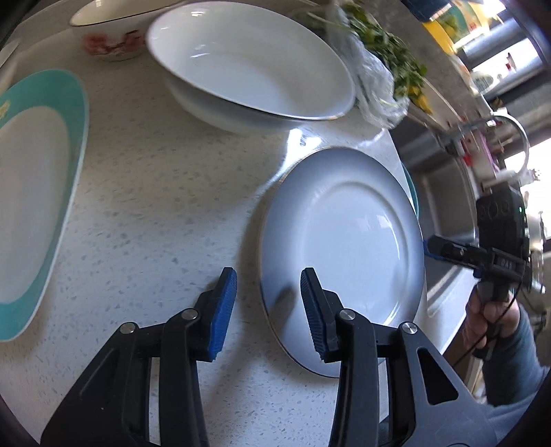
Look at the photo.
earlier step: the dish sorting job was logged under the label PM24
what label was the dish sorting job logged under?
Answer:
the dish sorting job was logged under PM24.
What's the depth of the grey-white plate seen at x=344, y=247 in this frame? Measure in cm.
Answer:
16.6 cm
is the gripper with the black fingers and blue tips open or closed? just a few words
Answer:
it's open
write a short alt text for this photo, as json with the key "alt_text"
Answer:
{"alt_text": "a robot gripper over a speckled kitchen counter with plates and bowls, near a sink"}
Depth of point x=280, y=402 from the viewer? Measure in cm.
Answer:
11.9 cm
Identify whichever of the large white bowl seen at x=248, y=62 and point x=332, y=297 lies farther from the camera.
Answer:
the large white bowl seen at x=248, y=62
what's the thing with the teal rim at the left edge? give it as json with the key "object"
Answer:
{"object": "a white dish with a teal rim"}
